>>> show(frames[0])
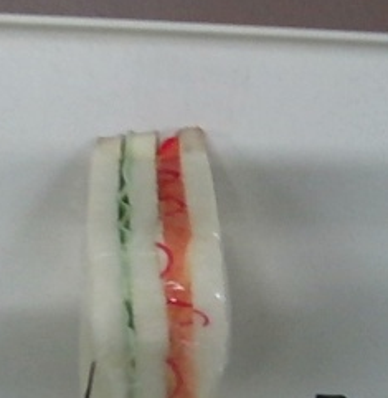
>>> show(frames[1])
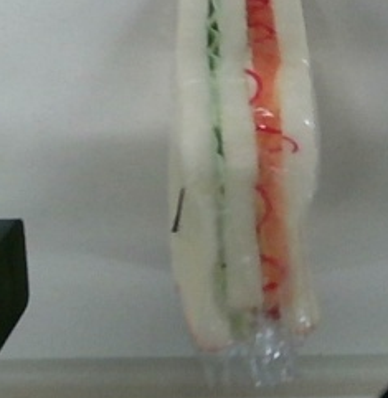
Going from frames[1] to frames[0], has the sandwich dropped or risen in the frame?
Dropped.
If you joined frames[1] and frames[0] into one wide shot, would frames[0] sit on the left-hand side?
No.
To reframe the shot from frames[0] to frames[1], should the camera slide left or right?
Left.
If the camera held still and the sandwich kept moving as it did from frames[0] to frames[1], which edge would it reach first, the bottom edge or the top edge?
The top edge.
